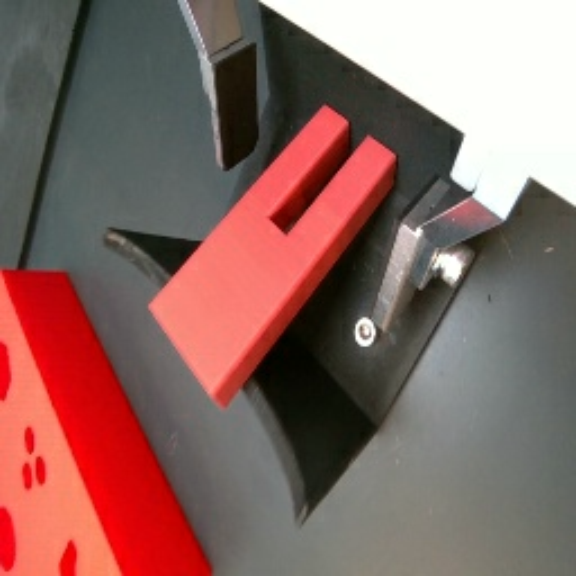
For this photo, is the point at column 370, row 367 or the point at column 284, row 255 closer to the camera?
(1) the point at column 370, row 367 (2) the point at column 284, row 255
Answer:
2
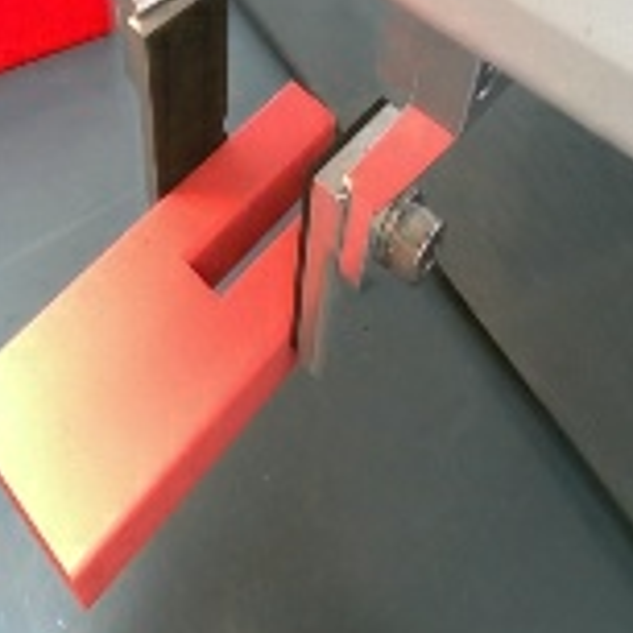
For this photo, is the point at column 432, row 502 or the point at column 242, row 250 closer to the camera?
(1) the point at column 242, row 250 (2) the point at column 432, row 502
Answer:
1
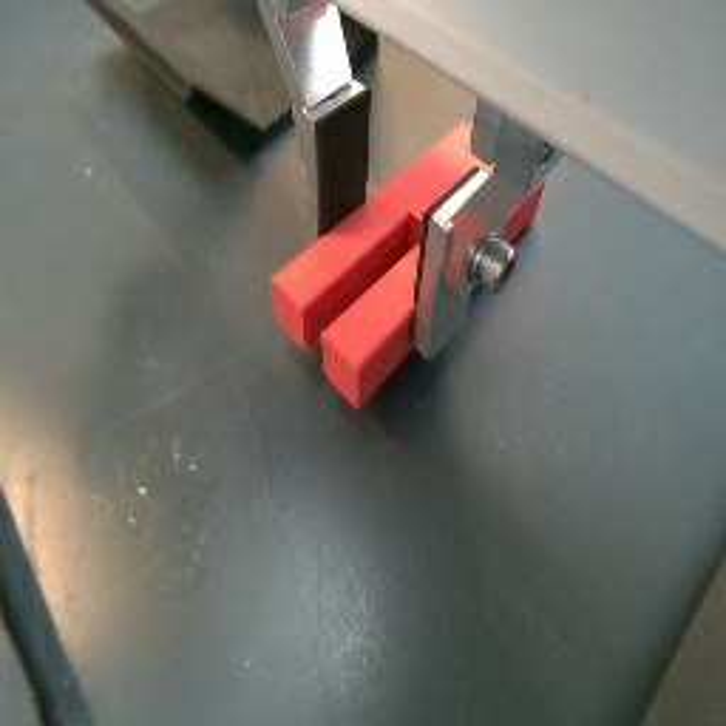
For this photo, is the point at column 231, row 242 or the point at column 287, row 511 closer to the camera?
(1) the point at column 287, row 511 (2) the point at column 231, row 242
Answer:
1
